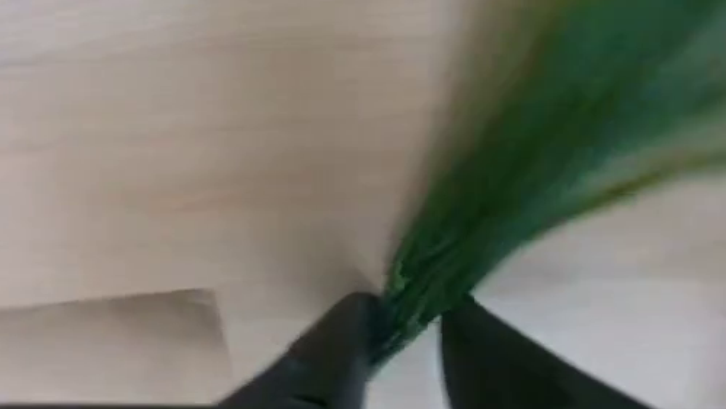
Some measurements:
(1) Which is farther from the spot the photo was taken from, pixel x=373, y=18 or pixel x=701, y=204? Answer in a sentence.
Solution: Pixel x=701, y=204 lies farther out.
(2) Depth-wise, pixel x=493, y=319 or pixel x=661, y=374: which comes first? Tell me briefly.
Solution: Pixel x=493, y=319, it seems.
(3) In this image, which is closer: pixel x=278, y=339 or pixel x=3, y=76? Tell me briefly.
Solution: pixel x=3, y=76
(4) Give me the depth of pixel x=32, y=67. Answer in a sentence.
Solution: The camera is 0.066 m from pixel x=32, y=67.
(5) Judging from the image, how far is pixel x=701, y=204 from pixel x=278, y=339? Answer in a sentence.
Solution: It's about 0.099 m.
